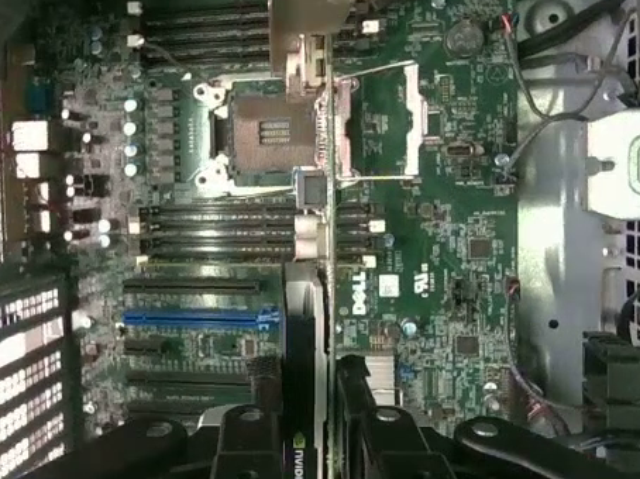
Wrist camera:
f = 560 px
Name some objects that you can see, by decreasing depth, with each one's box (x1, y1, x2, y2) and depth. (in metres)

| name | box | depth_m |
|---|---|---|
| black cable | [520, 52, 591, 70] | 0.331 |
| black cable | [526, 400, 572, 437] | 0.326 |
| black cable | [505, 293, 585, 411] | 0.322 |

